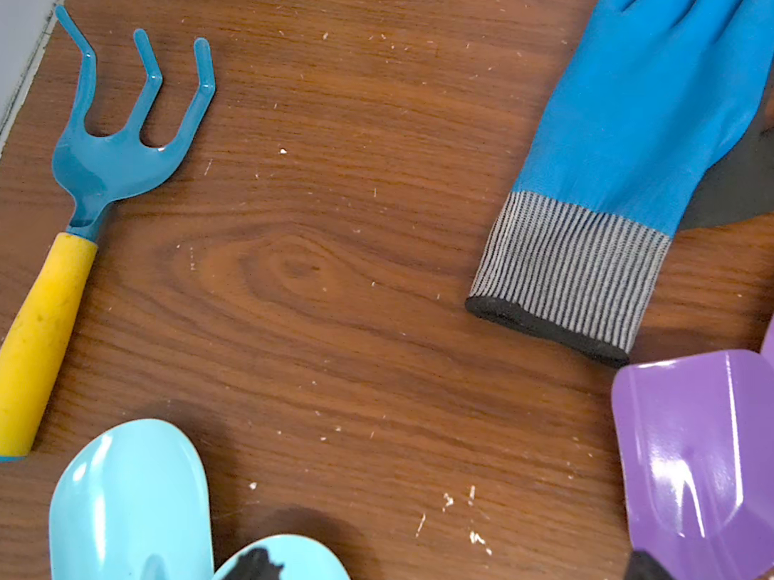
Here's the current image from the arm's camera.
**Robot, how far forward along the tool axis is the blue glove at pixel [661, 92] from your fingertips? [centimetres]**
About 19.0 centimetres along the axis.

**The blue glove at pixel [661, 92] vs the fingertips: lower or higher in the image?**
In the image, the blue glove at pixel [661, 92] appears higher than the fingertips.

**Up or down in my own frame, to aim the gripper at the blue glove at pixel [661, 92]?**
In the end effector's frame, the vertical direction toward the blue glove at pixel [661, 92] is up.

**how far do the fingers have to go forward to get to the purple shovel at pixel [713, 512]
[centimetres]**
The purple shovel at pixel [713, 512]: 7.3 centimetres.

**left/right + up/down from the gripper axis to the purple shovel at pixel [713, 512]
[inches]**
It's 4.4 inches right and 3.1 inches down in the gripper's frame.

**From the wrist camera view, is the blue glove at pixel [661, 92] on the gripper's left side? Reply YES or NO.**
NO.

